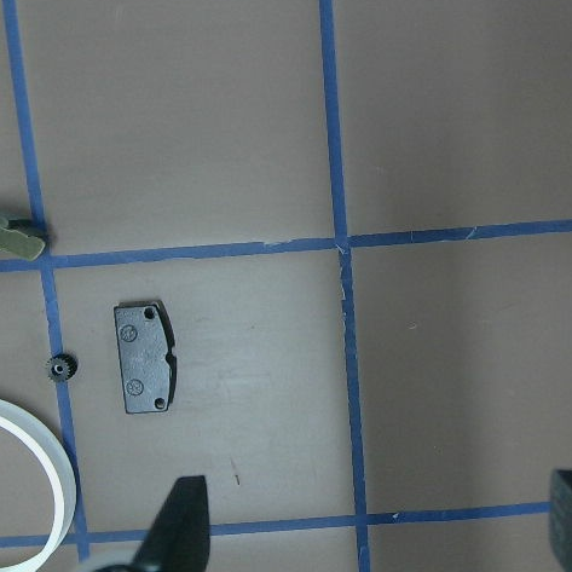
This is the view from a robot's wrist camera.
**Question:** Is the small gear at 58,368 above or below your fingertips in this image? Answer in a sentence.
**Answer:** The small gear at 58,368 appears above the fingertips in the image.

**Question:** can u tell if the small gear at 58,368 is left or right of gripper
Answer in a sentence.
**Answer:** I'd say left.

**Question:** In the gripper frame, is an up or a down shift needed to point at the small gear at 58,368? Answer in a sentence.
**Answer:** It's down.

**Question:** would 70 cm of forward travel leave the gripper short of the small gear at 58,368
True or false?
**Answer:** false

